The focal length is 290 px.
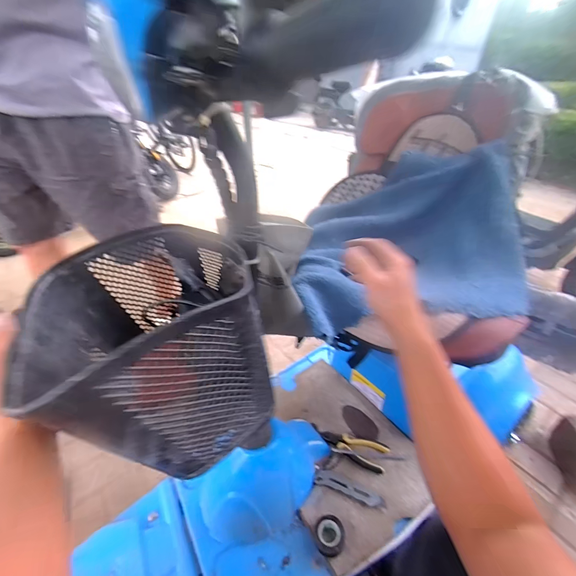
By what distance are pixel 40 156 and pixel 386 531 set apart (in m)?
1.119

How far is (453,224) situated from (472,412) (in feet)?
1.302

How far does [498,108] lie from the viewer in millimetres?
582

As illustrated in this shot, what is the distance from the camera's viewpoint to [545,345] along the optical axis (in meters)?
0.875

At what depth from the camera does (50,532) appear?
250 mm

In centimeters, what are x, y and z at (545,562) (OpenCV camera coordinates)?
(21.2, 22.5, 23.8)

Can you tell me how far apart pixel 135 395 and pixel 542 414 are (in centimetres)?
125.7

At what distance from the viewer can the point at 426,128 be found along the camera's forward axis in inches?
25.16

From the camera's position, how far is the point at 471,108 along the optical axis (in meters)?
0.622

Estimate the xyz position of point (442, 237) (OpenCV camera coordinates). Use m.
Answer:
(0.315, -0.102, 0.590)

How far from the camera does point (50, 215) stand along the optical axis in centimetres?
89.0

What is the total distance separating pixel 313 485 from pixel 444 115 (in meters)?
0.843

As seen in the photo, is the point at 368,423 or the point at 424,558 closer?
the point at 424,558

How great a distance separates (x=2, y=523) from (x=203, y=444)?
16.4 cm

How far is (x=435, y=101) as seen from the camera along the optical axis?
2.022ft

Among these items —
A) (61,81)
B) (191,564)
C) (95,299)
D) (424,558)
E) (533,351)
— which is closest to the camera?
(424,558)

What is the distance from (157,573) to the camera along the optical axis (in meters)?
0.527

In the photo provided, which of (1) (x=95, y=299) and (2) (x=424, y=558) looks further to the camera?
(1) (x=95, y=299)

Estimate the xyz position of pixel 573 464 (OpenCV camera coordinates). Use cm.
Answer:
(79.4, 49.3, 80.8)

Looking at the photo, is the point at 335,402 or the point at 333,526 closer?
the point at 333,526

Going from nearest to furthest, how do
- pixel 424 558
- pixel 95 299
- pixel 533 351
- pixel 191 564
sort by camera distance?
pixel 424 558 → pixel 95 299 → pixel 191 564 → pixel 533 351

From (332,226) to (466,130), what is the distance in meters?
0.329

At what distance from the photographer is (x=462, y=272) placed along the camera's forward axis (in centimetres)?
55.1
